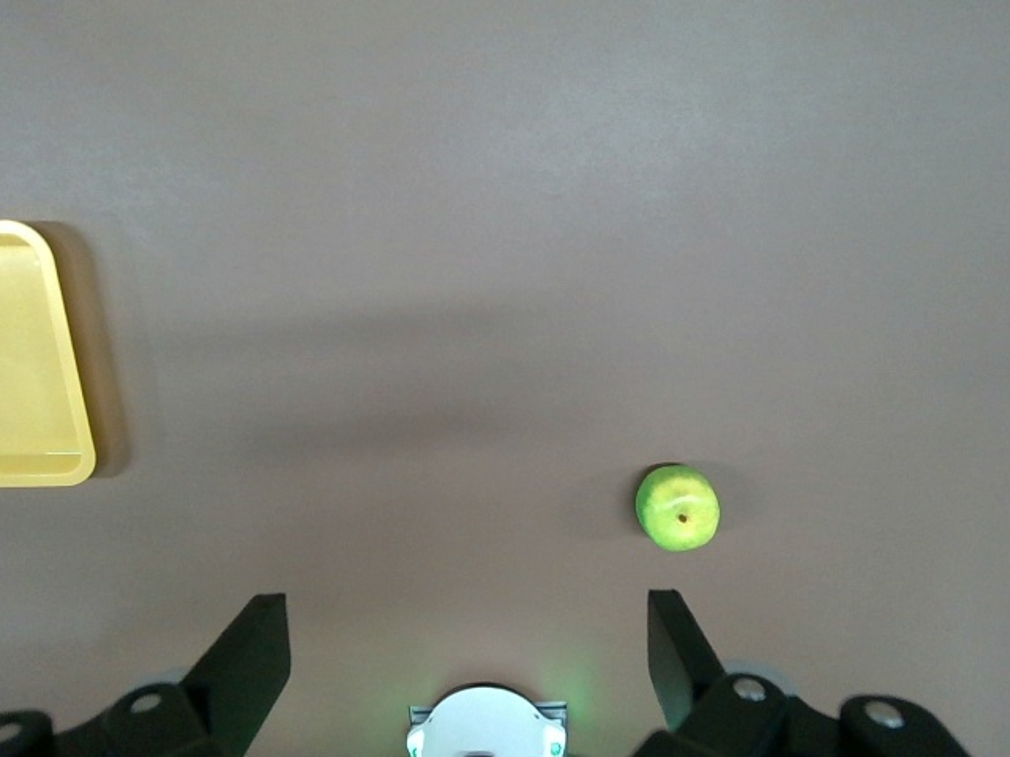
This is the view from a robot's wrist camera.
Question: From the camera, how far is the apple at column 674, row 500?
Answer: 57.7 cm

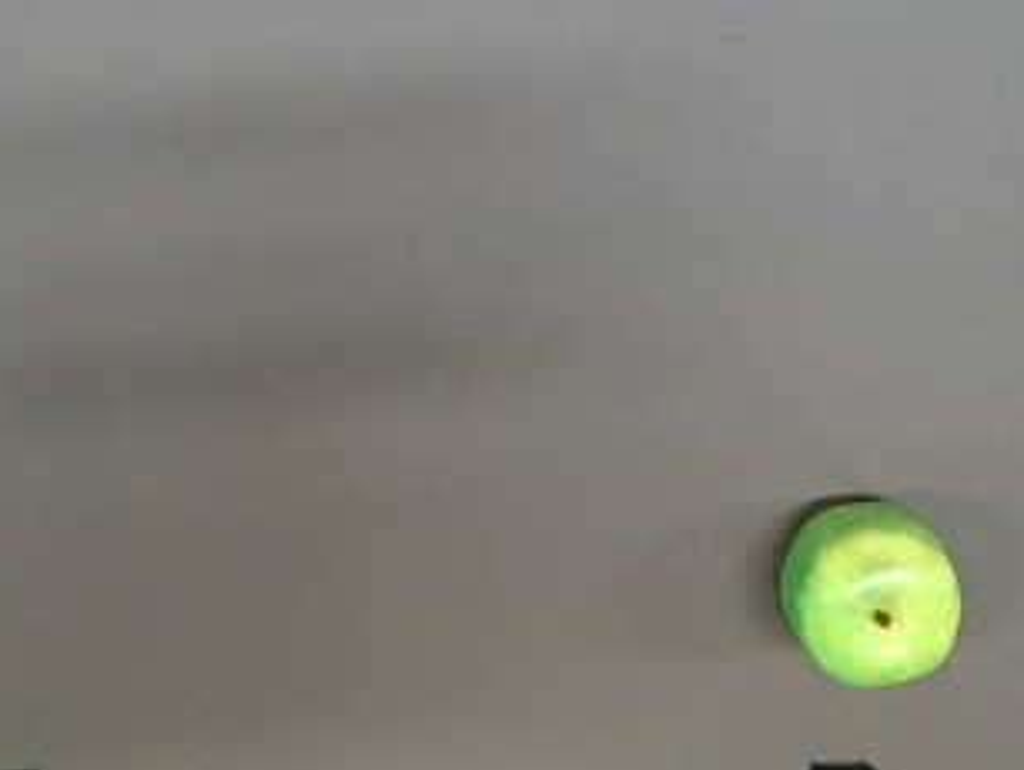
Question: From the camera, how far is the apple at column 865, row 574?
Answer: 56.9 cm

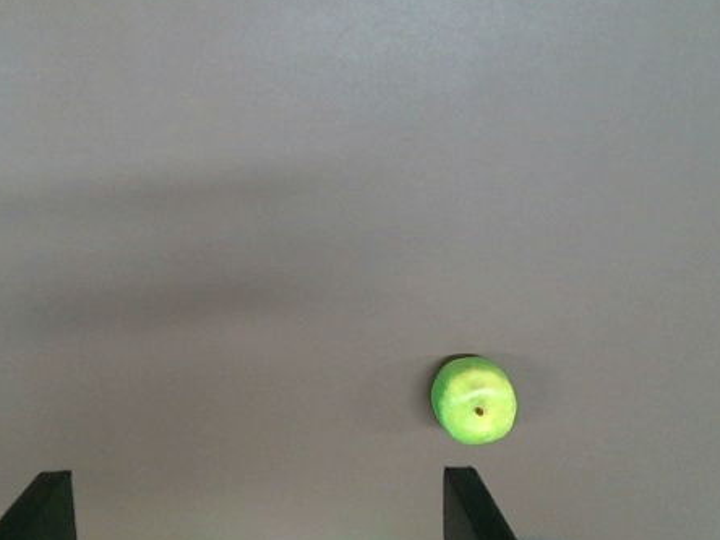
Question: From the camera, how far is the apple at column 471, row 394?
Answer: 58.4 cm

